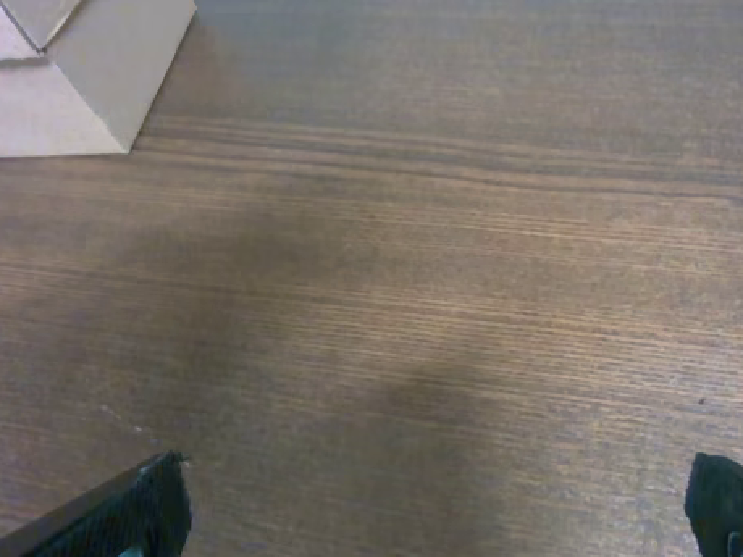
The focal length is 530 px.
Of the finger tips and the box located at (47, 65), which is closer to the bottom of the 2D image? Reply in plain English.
The finger tips are nearer the bottom of the 2D image than the box located at (47, 65).
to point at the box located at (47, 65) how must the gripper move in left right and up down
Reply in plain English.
6.9 inches to the left and 2.6 inches up to line up with the box.
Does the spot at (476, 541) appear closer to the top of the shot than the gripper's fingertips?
No.
